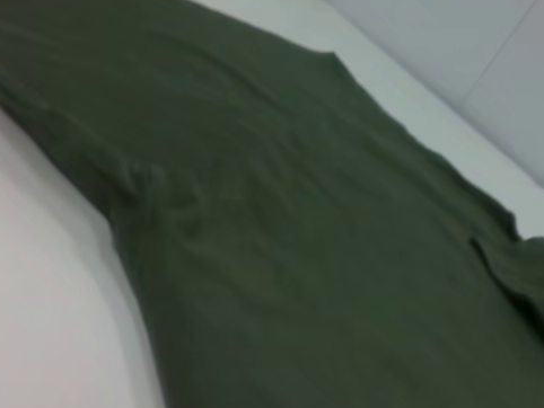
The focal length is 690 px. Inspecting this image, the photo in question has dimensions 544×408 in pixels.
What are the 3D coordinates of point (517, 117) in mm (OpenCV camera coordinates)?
(372, -131, 1041)

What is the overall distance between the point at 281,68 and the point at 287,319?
0.45 m

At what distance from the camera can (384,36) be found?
1.23 meters

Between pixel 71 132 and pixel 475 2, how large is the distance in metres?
0.90

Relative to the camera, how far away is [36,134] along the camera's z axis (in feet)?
1.16

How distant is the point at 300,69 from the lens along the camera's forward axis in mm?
769

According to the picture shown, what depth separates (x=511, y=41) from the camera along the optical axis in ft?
3.48

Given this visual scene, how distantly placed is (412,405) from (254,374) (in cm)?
9.3

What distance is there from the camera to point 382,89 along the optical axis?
3.089 feet

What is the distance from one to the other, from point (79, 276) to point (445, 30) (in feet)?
3.23

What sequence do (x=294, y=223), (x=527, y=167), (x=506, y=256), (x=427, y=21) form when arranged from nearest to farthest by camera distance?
(x=294, y=223), (x=506, y=256), (x=527, y=167), (x=427, y=21)

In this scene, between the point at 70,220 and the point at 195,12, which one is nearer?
the point at 70,220

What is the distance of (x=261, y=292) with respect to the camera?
345 millimetres

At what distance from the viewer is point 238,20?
804mm

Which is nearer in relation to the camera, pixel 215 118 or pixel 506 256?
pixel 215 118

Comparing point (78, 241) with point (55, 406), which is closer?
point (55, 406)

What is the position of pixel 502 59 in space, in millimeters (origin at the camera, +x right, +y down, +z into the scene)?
(359, -226, 1069)

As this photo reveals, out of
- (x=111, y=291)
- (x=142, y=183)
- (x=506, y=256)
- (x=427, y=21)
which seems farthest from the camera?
(x=427, y=21)

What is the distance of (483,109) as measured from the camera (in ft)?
3.55

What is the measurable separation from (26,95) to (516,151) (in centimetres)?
82.3

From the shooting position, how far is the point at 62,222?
0.31m

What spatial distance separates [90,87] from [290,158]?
156mm

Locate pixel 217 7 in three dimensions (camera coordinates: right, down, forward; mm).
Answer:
(-63, -229, 807)
